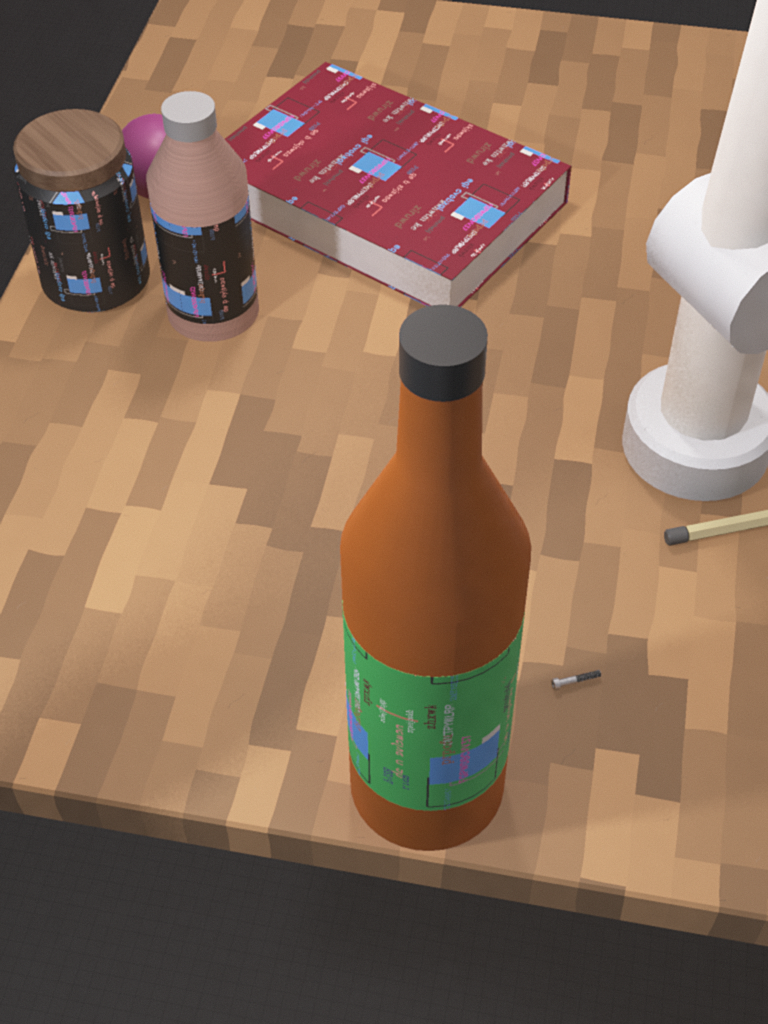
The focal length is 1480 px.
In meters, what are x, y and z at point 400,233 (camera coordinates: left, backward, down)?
(-0.011, -0.949, -0.178)

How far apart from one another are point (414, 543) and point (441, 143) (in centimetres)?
53.0

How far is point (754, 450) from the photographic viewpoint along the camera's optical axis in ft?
2.705

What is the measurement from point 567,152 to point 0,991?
0.950 meters

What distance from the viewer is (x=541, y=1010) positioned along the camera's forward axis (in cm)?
141.2

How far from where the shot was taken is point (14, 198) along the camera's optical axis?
7.208 feet

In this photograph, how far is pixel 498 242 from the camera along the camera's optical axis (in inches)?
37.69

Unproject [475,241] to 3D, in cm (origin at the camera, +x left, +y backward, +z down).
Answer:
(-5.8, -94.3, -17.2)

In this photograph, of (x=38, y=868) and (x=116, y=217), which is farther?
(x=38, y=868)

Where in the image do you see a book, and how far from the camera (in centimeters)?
[395,185], 98.0 centimeters

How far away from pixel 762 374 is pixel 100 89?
5.644 ft

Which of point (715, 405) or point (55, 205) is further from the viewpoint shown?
point (55, 205)

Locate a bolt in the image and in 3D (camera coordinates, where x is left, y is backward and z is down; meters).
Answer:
(574, 679), at (-0.098, -0.763, 0.086)

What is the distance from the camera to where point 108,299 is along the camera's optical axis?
0.936 metres

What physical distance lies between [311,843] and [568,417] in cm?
31.3

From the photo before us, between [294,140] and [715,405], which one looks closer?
[715,405]

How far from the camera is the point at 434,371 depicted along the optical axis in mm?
493

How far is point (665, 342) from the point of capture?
0.929 meters

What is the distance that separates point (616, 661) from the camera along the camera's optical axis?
30.55 inches
